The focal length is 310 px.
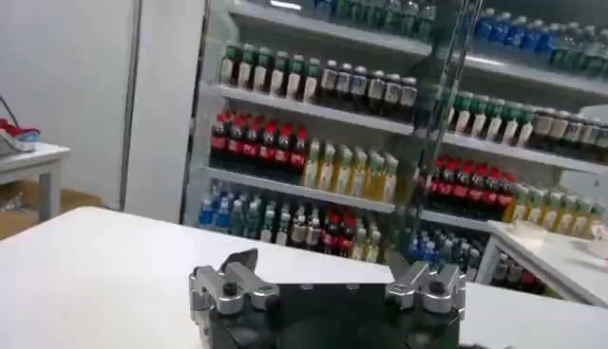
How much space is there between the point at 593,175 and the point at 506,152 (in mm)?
590

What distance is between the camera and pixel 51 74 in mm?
1916

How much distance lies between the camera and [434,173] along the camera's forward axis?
1406mm

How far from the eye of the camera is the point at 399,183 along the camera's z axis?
4.646ft

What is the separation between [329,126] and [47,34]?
179.5cm

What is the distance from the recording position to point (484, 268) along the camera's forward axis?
1.257 metres

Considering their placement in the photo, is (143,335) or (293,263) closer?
(143,335)

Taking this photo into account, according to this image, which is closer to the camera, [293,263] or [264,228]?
[293,263]

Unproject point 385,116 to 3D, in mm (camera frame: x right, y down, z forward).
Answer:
(360, -280, 1405)

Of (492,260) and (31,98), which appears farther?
(31,98)

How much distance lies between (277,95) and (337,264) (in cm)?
92.8

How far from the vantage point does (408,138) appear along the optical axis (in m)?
1.412

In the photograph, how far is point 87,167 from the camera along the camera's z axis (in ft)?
6.613

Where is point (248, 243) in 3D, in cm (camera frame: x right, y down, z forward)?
(-11.5, 13.2, 63.7)

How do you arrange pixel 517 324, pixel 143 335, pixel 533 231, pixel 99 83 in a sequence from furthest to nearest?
pixel 99 83, pixel 533 231, pixel 517 324, pixel 143 335

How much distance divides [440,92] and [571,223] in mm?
915

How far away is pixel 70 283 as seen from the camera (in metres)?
0.423

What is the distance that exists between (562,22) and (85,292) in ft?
6.260

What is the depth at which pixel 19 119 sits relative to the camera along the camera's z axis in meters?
1.969

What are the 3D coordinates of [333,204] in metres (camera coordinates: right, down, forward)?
(0.145, 0.129, 1.574)

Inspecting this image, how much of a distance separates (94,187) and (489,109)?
2324mm

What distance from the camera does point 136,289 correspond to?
43.7 centimetres

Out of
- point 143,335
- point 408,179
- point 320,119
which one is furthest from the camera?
point 320,119
